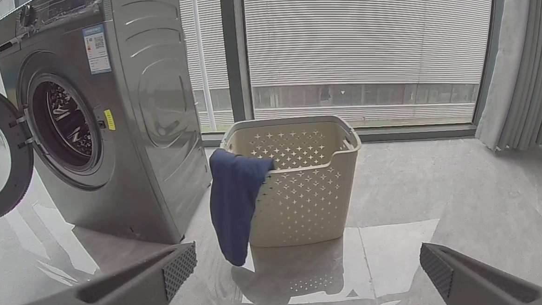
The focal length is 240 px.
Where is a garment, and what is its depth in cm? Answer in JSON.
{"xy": [237, 178], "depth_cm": 54.3}
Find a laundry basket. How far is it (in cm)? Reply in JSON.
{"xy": [302, 203], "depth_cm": 64.6}
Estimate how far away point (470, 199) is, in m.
0.85
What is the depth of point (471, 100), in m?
1.35
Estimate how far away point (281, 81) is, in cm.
128.5
